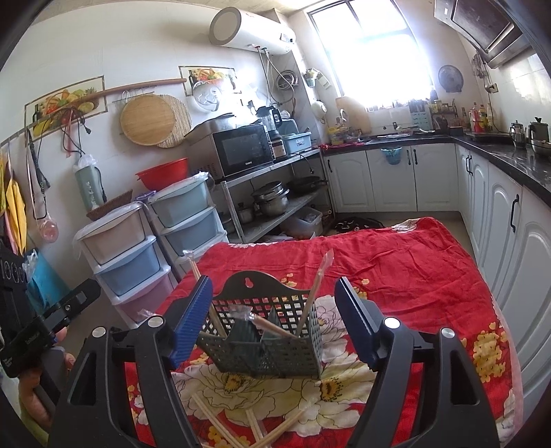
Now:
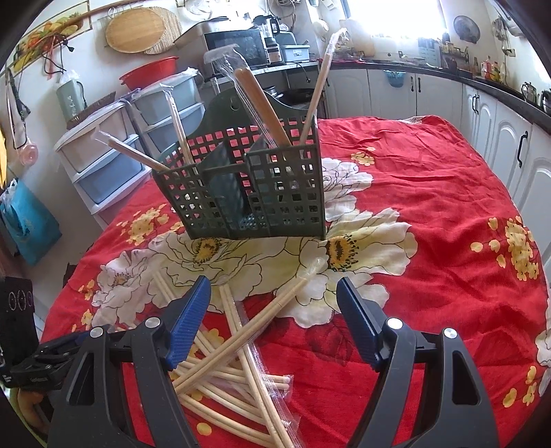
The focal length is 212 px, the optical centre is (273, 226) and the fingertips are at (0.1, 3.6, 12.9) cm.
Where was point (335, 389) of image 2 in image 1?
out of view
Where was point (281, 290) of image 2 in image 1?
[288, 416]
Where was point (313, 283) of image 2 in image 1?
[310, 410]
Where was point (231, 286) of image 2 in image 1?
[254, 410]
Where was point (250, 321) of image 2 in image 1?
[268, 434]
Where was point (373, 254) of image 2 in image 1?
[353, 389]
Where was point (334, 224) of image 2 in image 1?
[327, 366]
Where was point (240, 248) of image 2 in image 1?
[259, 385]
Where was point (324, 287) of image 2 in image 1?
[317, 412]
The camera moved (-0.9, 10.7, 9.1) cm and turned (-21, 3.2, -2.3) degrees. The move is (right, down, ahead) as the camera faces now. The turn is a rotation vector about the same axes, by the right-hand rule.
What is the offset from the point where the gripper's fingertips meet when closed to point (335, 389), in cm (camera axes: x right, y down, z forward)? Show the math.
Same point in image 1: out of view, so can't triangulate
Depth ~ 11.1 cm
Right of the camera ~ 4.4 cm
Down from the camera ~ 11.4 cm
Offset = (right, down, depth) - fingertips = (4.4, 11.4, 11.1) - (0.1, 3.6, 12.9) = (4.3, 7.8, -1.8) cm
Between the fingers? no
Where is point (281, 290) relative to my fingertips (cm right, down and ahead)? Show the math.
Same point in image 1: (288, 416)
Lens distortion: too large to triangulate
Depth ~ 18.3 cm
Right of the camera ~ 0.7 cm
Down from the camera ~ 5.7 cm
Offset = (right, down, depth) - fingertips = (0.7, 5.7, 18.3) - (0.1, 3.6, 12.9) = (0.6, 2.1, 5.4) cm
Between the fingers? no
